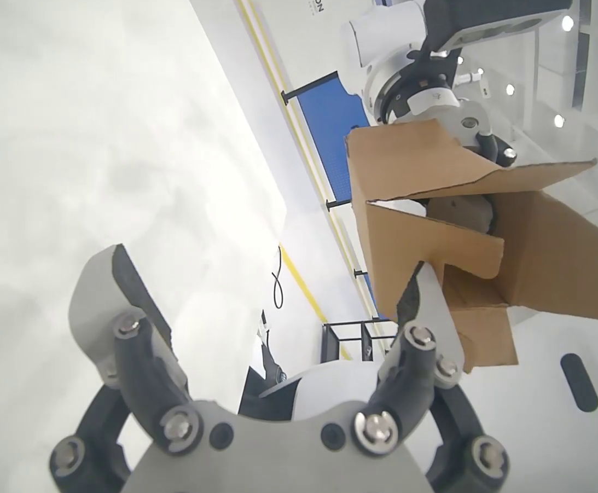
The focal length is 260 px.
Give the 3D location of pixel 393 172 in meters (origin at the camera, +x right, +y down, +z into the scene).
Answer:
(0.054, -0.042, 0.153)

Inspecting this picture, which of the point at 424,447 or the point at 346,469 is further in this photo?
the point at 424,447

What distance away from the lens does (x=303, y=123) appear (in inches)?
121.16

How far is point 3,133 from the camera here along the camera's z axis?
17.8cm

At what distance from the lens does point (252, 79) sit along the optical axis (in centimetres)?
226.7

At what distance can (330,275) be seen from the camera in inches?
123.33

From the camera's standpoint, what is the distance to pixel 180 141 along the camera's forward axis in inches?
14.95

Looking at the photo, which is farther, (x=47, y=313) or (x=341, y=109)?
(x=341, y=109)

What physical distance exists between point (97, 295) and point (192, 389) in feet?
0.983

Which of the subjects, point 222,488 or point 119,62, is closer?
point 222,488

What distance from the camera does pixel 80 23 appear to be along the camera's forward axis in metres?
0.251

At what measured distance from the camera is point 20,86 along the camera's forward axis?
0.632ft

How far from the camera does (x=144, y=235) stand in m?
0.293

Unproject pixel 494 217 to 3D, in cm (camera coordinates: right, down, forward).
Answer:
(11.2, -1.7, 15.3)

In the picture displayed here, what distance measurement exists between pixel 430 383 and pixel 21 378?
0.264 meters

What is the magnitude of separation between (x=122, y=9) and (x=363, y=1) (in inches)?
107.56

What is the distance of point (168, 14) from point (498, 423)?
2.525 ft
